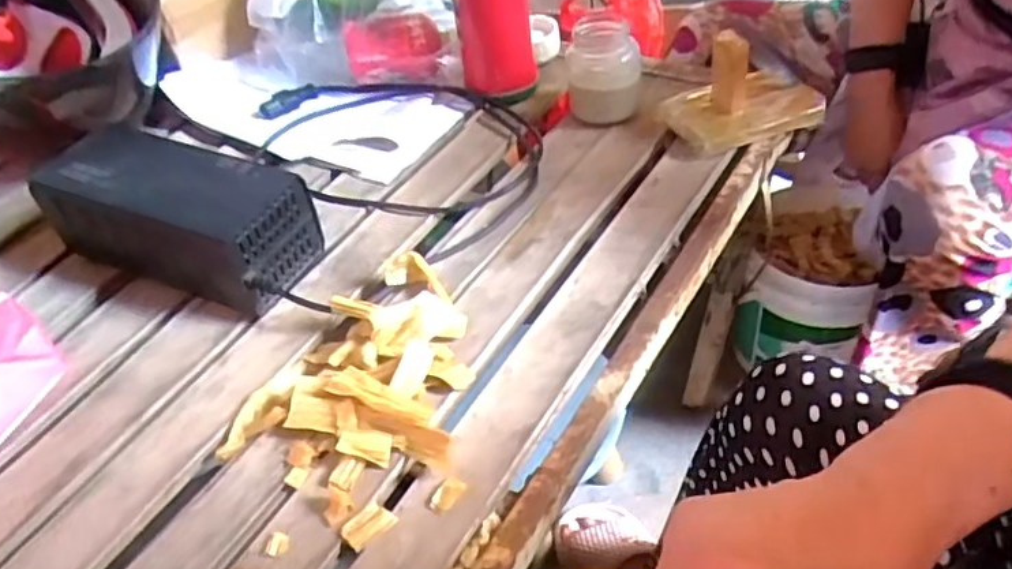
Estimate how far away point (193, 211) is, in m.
0.634
